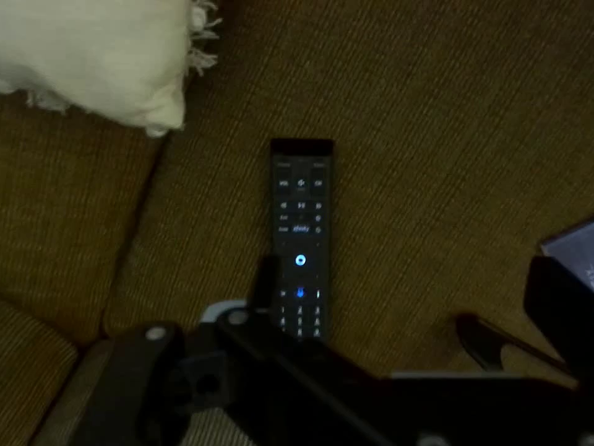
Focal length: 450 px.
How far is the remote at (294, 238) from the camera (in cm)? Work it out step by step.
Physical size ~ 4.5 cm
Opposite edges: (271, 238), (330, 240)
Apparent size = sqrt((330 - 271)**2 + (240 - 238)**2) = 59 px
Distance = focal length * physical size / apparent size = 450 * 4.5 / 59 = 34.3 cm
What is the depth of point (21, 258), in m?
0.350
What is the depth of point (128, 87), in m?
0.247
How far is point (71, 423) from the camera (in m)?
0.310
